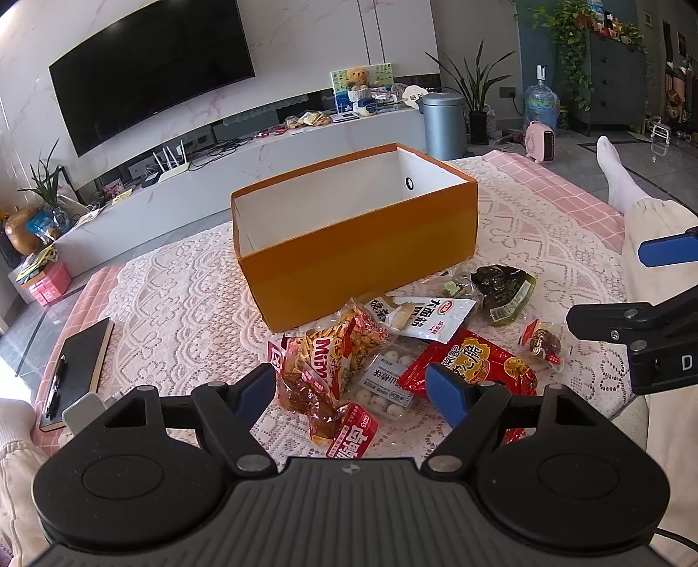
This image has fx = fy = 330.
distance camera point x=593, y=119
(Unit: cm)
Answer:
182.4 cm
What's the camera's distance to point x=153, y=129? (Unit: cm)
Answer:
147.6 cm
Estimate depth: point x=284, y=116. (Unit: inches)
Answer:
68.7 in
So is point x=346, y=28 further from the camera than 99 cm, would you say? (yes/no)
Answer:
yes
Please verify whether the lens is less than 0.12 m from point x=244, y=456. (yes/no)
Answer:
yes
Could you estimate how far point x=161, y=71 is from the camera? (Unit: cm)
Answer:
122.1 cm
